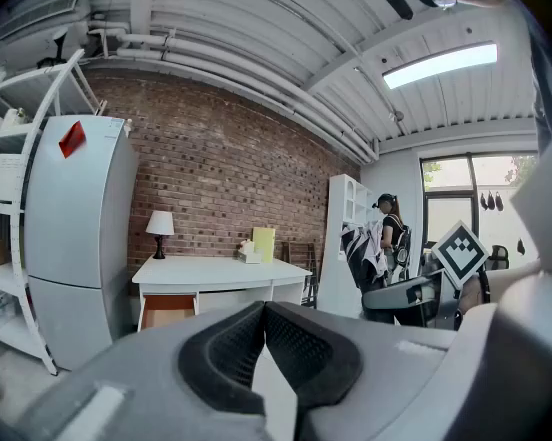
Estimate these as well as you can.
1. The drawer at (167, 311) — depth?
Around 0.66m.
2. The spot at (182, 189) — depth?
Around 1.15m.
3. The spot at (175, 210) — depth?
Around 1.12m.
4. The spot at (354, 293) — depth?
Around 1.66m.
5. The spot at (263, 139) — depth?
Around 1.62m.
